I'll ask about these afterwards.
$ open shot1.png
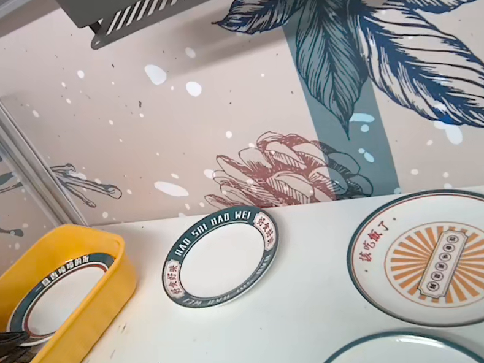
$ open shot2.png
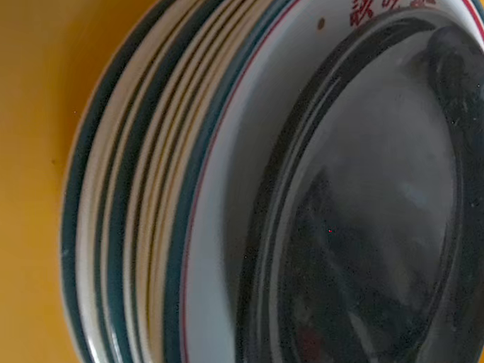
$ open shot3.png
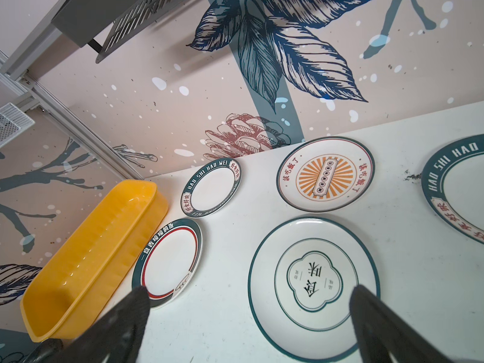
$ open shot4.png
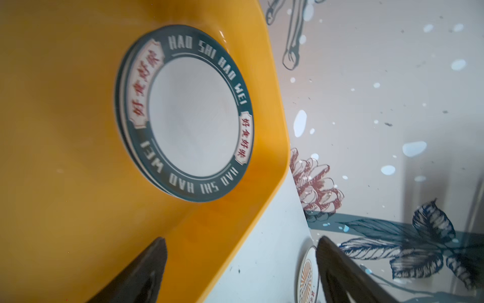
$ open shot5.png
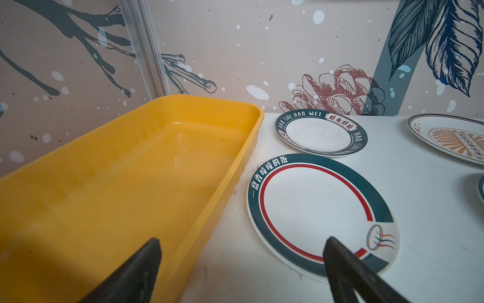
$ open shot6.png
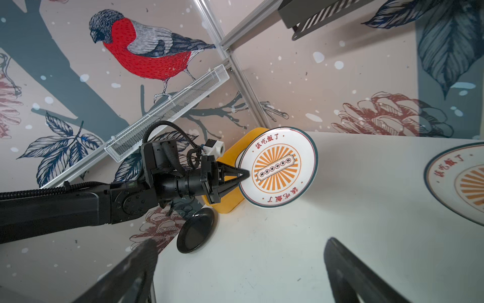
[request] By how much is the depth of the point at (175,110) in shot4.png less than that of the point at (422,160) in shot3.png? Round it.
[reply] 0.15m
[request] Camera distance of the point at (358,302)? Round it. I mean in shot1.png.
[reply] 0.47m
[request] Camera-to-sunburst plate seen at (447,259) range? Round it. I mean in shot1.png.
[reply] 0.46m
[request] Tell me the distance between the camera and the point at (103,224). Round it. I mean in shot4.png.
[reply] 0.14m
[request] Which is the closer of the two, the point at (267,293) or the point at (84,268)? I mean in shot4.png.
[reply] the point at (84,268)
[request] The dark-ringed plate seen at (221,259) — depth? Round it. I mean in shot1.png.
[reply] 0.60m
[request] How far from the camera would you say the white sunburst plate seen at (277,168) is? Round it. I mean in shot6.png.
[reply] 0.38m
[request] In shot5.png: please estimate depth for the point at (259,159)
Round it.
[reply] 0.32m
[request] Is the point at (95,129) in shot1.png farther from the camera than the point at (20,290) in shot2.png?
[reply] yes
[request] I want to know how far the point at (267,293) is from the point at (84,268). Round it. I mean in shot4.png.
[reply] 0.33m
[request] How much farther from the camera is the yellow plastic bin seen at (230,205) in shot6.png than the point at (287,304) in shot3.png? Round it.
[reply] 0.25m
